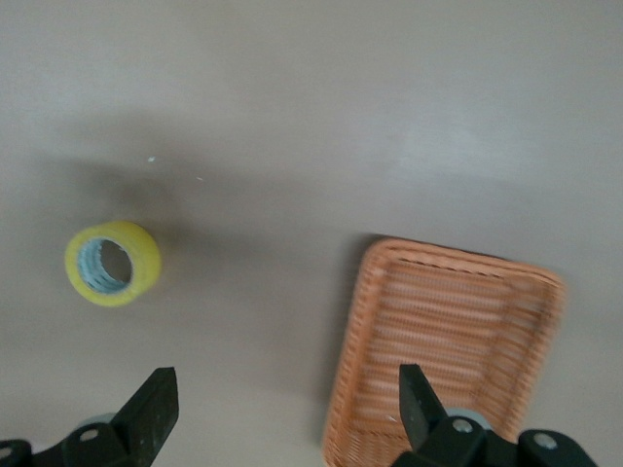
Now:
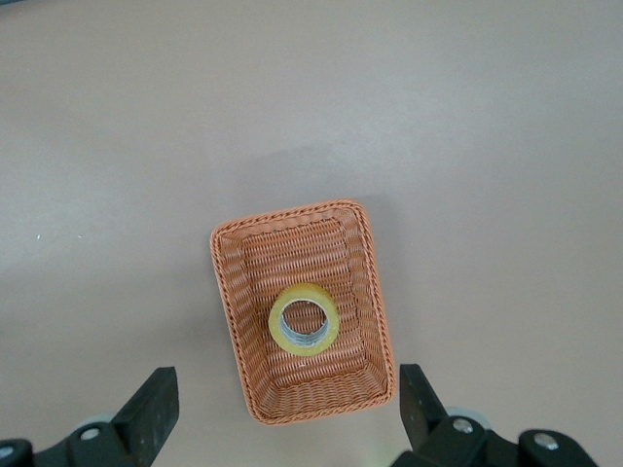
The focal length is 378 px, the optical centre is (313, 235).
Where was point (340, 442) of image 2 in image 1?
out of view
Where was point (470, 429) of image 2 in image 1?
on the gripper
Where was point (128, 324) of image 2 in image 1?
[216, 299]
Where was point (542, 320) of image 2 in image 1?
out of view
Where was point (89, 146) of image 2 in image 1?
[258, 77]
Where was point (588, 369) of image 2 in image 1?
out of view
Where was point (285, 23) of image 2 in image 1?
[563, 26]
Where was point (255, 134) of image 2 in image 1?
[461, 145]
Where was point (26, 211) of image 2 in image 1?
[150, 124]
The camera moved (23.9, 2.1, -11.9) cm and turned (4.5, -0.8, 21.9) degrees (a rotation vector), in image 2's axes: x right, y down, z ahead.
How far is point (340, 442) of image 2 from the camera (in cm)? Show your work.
Match in image 1: out of view, so can't triangulate
Estimated depth ~ 66.2 cm
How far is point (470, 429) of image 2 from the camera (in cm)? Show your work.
Match in image 1: it moves with the camera, so can't triangulate
Estimated depth ~ 10.1 cm
